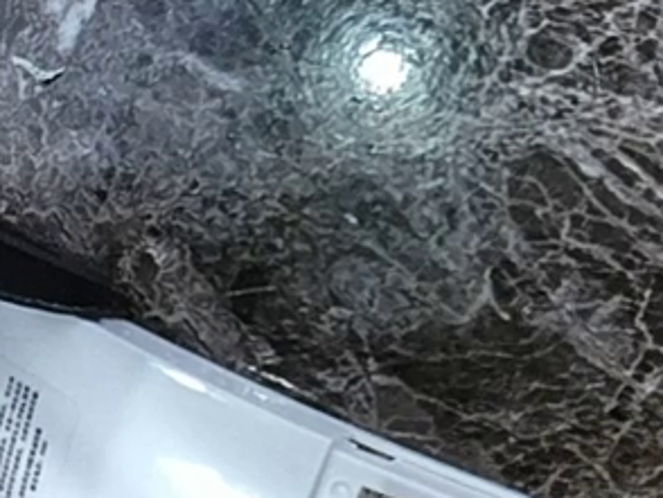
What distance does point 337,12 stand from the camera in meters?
0.14

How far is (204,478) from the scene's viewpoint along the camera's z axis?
11.5 cm

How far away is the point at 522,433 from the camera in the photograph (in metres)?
0.12

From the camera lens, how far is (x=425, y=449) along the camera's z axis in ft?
0.40

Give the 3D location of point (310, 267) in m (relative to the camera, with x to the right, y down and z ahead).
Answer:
(-0.004, 0.003, 0.133)

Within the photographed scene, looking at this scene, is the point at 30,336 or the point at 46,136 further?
the point at 46,136

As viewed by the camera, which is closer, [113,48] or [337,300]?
[337,300]

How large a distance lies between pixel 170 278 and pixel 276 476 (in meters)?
0.05

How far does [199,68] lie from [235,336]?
53 mm

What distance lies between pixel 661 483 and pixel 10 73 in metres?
0.16

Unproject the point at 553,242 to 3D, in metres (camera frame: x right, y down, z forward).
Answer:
(0.035, -0.001, 0.118)

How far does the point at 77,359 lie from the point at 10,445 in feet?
0.07

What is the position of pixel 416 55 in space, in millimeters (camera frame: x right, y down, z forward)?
(15, -34, 131)

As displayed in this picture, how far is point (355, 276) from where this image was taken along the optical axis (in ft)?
0.43

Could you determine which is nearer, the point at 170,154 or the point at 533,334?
the point at 533,334

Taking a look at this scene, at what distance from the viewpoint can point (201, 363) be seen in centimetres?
12.6

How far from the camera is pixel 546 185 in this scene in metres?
0.12

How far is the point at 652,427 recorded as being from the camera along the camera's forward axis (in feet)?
0.36

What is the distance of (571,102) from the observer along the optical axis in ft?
0.39

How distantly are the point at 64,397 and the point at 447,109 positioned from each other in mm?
82

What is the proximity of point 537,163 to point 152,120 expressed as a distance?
7.6 centimetres
